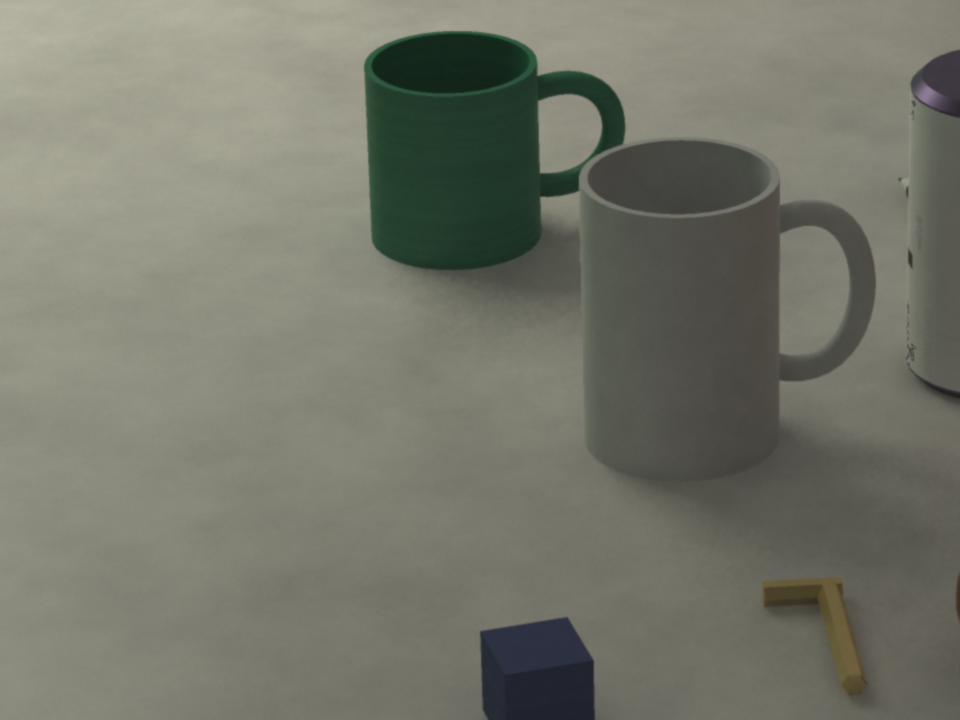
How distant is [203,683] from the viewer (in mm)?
1465

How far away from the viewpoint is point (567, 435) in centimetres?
162.3

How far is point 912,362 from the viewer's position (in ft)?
5.418

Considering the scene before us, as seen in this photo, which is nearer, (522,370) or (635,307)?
(635,307)

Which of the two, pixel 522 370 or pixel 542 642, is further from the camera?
pixel 522 370

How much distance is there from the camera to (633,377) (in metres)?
1.574

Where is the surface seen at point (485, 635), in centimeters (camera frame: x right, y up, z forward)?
(0.2, -9.1, 142.9)

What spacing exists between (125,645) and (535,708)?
0.161 m

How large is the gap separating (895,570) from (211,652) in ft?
0.798

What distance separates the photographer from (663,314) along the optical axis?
5.111 ft

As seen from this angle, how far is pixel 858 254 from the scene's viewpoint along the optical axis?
159.0 cm

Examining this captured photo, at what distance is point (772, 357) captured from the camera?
1588 mm

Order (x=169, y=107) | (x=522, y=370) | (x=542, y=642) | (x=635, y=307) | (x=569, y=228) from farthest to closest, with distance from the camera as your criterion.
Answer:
(x=169, y=107) > (x=569, y=228) > (x=522, y=370) > (x=635, y=307) > (x=542, y=642)

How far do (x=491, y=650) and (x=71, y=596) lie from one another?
7.11 inches

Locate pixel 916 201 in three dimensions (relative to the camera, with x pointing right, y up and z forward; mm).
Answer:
(164, 59, 1620)

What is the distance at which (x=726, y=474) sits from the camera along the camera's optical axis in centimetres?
158.9

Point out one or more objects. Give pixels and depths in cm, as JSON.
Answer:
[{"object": "cube", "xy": [536, 672], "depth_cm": 140.8}, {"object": "mug", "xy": [465, 147], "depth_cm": 173.4}]

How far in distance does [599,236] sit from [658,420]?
72 millimetres
